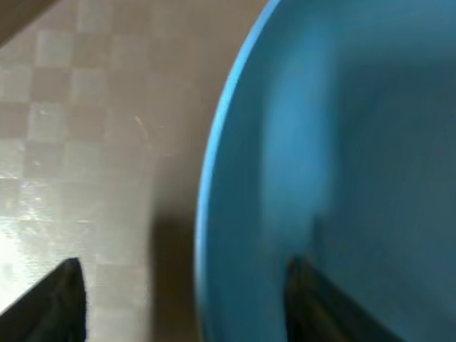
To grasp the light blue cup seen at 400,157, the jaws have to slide right.
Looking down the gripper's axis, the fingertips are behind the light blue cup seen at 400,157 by 4.7 cm.
